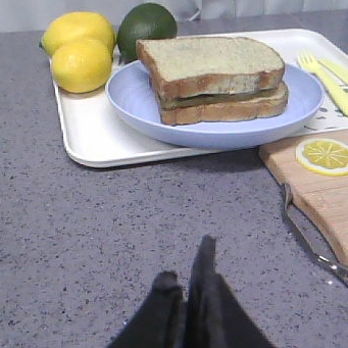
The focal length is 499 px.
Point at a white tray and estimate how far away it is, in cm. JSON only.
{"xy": [87, 142], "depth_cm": 49.8}
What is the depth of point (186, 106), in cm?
48.9
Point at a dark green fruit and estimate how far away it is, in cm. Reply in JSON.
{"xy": [145, 22], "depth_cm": 60.3}
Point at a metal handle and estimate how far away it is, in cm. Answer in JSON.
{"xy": [316, 243], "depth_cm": 39.6}
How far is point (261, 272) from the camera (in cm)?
37.4
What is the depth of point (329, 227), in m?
0.395
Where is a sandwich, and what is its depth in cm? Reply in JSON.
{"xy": [214, 81], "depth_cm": 47.6}
